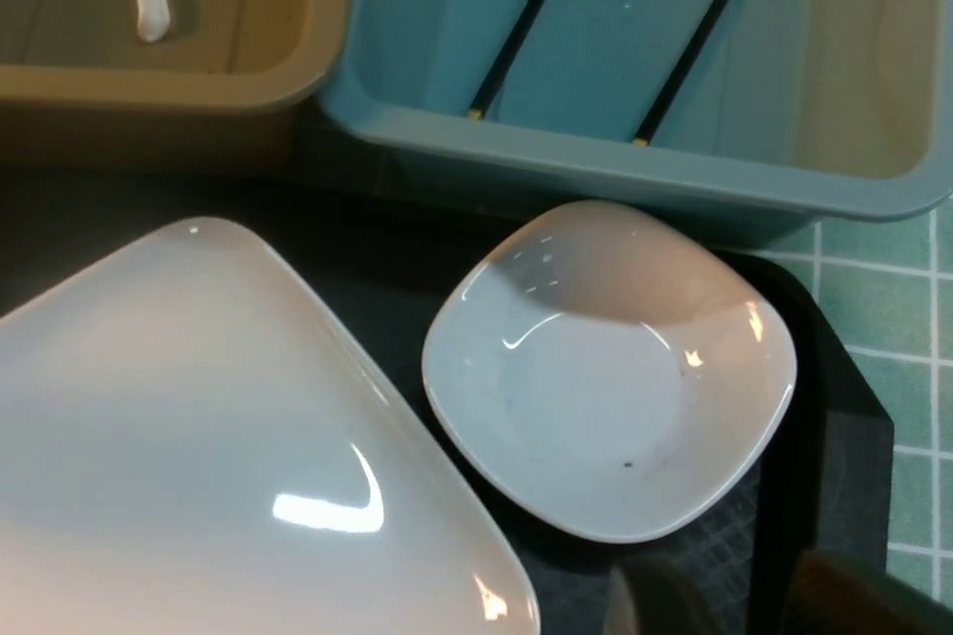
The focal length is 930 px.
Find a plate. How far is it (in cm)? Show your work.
Position in the image: (611, 351)
Opposite edges: (478, 265), (736, 480)
Span in the image = sqrt((736 - 478)^2 + (480 - 265)^2) = 336 px
Actual span ≈ 12.5 cm
Depth = focal length * actual span / span in the image = 930 * 12.5 / 336 = 34.6 cm
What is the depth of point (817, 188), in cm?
31.6
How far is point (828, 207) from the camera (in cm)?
31.4
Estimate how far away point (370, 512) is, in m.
0.36
